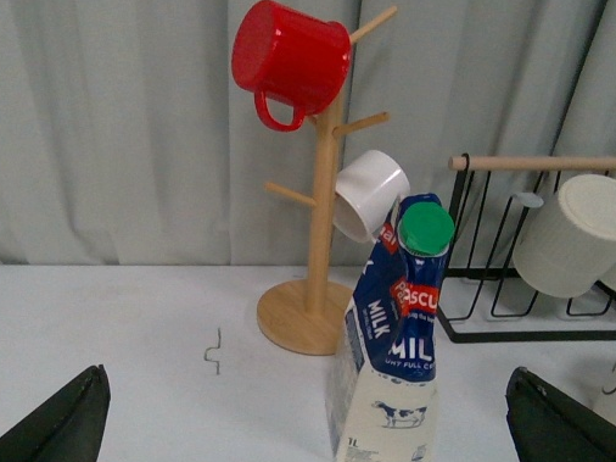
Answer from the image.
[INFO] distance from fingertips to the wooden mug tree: 16.8 inches
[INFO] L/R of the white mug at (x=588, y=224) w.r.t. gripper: Right
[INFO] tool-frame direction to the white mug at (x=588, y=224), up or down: Down
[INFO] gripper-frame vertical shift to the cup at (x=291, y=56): Up: 1.1 inches
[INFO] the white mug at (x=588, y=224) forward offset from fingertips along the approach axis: 11.6 inches
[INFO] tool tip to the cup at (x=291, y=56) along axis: 11.7 inches
